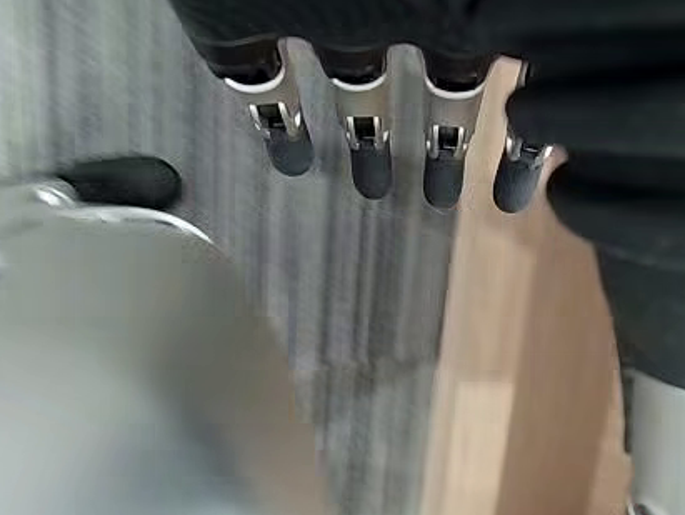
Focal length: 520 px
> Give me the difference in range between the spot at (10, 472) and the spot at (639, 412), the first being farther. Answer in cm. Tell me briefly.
Around 3.1cm deeper.
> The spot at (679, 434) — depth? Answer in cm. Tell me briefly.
Looks like 6.1cm.
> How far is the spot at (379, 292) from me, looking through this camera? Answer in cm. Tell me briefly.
75.0cm.
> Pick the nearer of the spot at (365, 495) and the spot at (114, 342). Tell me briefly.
It looks like the spot at (114, 342) is nearer.
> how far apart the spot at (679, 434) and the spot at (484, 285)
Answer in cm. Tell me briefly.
It comes to 68.2cm.
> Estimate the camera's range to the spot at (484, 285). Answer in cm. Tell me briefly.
Approximately 72.5cm.
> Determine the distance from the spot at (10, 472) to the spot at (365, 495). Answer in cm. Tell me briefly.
Looks like 78.3cm.
